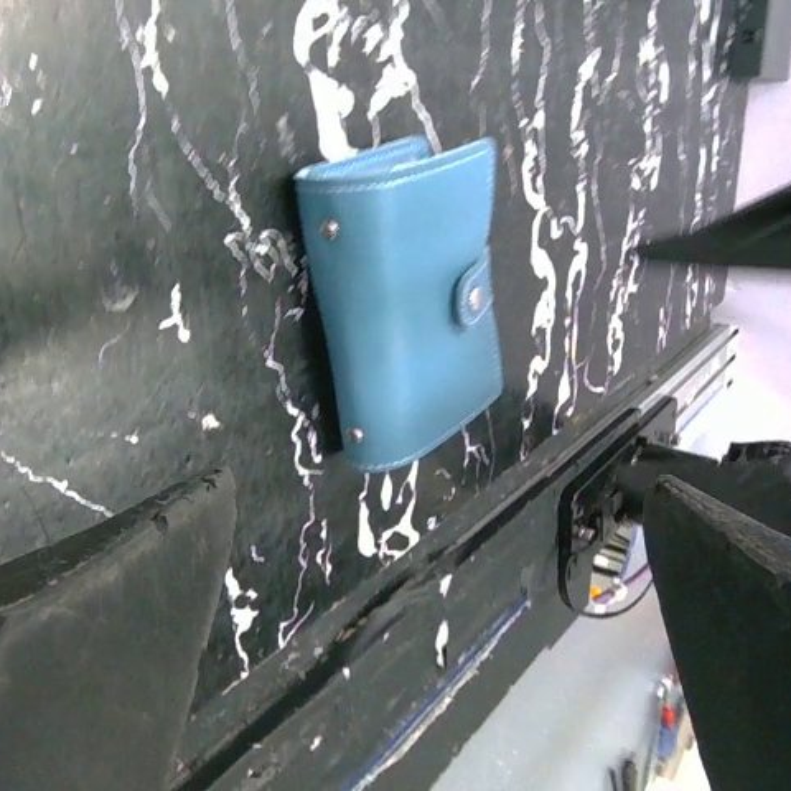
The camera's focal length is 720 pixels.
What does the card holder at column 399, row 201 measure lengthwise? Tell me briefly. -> Roughly 10.8 cm at its longest.
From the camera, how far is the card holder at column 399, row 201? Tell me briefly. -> About 21.9 cm from the camera.
